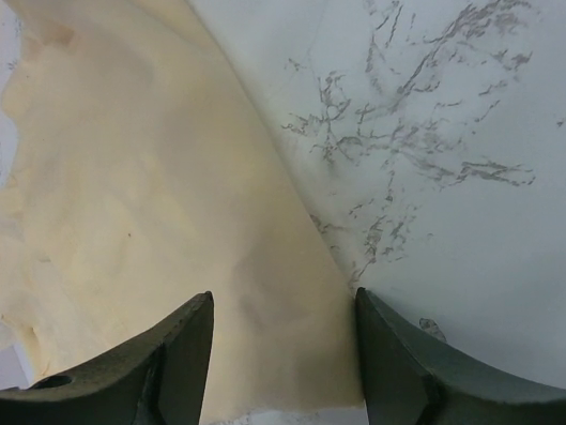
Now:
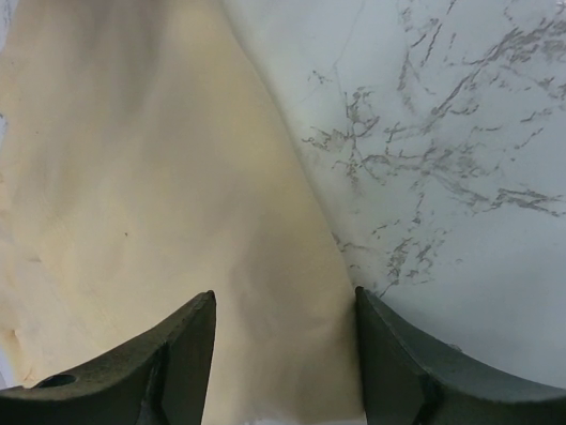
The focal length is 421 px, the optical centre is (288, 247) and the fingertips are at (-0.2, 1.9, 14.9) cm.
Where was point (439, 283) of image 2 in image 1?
[412, 259]
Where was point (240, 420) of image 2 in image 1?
[240, 411]
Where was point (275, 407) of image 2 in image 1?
[275, 398]
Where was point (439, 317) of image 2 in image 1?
[414, 293]
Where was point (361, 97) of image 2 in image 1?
[333, 82]
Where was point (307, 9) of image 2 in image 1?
[281, 0]
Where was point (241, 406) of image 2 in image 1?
[241, 398]
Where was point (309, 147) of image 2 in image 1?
[289, 133]
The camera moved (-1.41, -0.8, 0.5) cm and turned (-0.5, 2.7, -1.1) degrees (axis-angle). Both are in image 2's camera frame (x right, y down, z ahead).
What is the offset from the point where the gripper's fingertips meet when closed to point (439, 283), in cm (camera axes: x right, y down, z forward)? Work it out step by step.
In image 1: (412, 259)
Lens distortion: small
Corrected for the turn = (412, 259) rotated by (0.5, -2.7, 1.1) degrees = (390, 257)
Shift in x = 390 − 439 = -49 px
Pixels from centre = 390 − 288 = 102 px
Depth = (focal length × move right − pixels from centre × move ahead) / shift = (421 × (-1.41) − 102 × 0.5) / (-49) = (-593.61 − 51) / (-49) = -644.61 / (-49) = 13.2 cm
Right of the camera = (x − centre x) × depth / focal length = (439 − 288) × 13.2 / 421 = 4.7 cm
Down from the camera = (y − centre y) × depth / focal length = (283 − 247) × 13.2 / 421 = 1.1 cm
From the fingertips = (right, down, depth) − fingertips = (4.7, 1.1, 13.2) − (-0.2, 1.9, 14.9) = (4.9, -0.8, -1.7) cm
Between the fingers? maybe
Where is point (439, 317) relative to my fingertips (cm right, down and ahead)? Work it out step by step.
In image 1: (414, 293)
Lens distortion: small
Corrected for the turn = (414, 293) rotated by (0.5, -2.7, 1.1) degrees = (392, 291)
Shift in x = 392 − 439 = -47 px
Pixels from centre = 392 − 288 = 104 px
Depth = (focal length × move right − pixels from centre × move ahead) / shift = (421 × (-1.41) − 104 × 0.5) / (-47) = (-593.61 − 52) / (-47) = -645.61 / (-47) = 13.7 cm
Right of the camera = (x − centre x) × depth / focal length = (439 − 288) × 13.7 / 421 = 4.9 cm
Down from the camera = (y − centre y) × depth / focal length = (317 − 247) × 13.7 / 421 = 2.3 cm
From the fingertips = (right, down, depth) − fingertips = (4.9, 2.3, 13.7) − (-0.2, 1.9, 14.9) = (5.1, 0.4, -1.2) cm
Between the fingers? no
